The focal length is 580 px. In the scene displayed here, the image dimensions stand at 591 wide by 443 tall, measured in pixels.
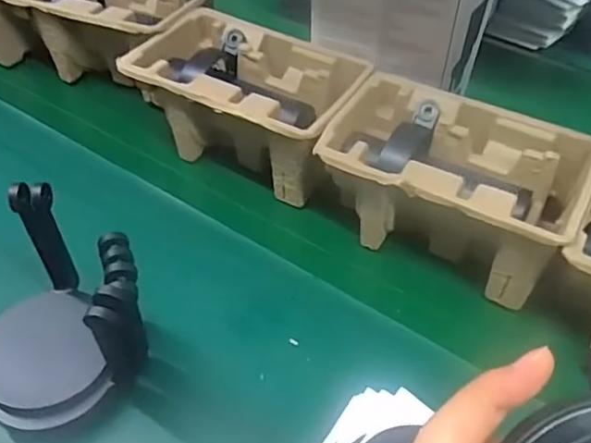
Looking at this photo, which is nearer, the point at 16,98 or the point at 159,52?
the point at 159,52

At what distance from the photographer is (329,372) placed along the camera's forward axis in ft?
1.564

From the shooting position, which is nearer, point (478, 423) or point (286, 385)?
point (478, 423)

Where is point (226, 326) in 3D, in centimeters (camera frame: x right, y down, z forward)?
(-5.8, 8.8, 48.6)

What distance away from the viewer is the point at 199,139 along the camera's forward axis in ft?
2.051

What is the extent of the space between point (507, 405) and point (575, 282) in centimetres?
32.4

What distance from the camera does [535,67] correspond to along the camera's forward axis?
82.2 centimetres

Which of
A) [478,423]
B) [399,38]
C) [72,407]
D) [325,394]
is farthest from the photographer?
[399,38]

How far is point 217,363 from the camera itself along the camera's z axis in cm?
46.4

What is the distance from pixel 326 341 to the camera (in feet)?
1.615

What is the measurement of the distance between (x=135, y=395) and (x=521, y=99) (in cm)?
68.5

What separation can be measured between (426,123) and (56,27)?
442 mm

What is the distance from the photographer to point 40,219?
1.383ft

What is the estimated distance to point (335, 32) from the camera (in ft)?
1.993

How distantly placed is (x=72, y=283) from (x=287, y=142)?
22.3 cm

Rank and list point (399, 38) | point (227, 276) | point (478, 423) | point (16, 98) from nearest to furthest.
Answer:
point (478, 423)
point (227, 276)
point (399, 38)
point (16, 98)

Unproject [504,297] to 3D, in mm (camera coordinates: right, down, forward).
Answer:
(183, 67, 507)

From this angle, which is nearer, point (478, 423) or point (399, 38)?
point (478, 423)

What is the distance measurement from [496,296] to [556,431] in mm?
315

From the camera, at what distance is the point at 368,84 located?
0.573 meters

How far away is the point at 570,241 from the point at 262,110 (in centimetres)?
28.4

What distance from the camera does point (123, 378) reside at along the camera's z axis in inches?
17.10

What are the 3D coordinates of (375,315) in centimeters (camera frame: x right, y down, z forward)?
(7.1, 8.4, 51.6)
